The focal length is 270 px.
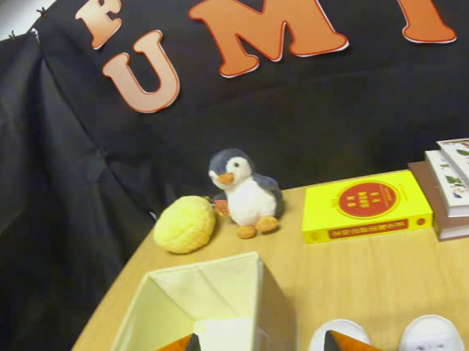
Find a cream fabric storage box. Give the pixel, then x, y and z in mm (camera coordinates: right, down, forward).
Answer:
(259,308), at (25, 155, 246)

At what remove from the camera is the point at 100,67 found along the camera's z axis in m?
0.918

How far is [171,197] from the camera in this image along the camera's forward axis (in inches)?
47.52

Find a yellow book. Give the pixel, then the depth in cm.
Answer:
[364, 207], 50.4 cm

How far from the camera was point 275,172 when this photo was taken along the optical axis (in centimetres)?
89.9

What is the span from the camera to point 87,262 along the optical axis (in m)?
1.020

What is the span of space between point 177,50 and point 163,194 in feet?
2.404

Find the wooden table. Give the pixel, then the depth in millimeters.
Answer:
(463, 282), 277 millimeters

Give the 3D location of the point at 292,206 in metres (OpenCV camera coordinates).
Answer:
(0.146, 0.086, 0.671)

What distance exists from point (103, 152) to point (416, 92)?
1.205 metres

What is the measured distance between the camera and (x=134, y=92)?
3.080 ft

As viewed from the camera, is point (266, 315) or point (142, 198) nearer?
point (266, 315)

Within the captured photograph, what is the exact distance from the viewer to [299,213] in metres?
0.632

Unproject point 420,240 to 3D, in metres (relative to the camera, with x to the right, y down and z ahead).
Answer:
(0.338, 0.121, 0.399)

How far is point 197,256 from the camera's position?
635mm

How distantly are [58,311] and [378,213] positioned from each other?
1216mm

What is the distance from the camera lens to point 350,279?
15.42 inches

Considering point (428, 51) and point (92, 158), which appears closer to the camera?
point (428, 51)

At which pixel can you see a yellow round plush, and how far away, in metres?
(184, 223), 0.647 metres

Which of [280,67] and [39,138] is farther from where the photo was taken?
[39,138]

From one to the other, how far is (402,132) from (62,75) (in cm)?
137.7

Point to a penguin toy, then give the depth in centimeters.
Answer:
(244, 192), 61.8 centimeters
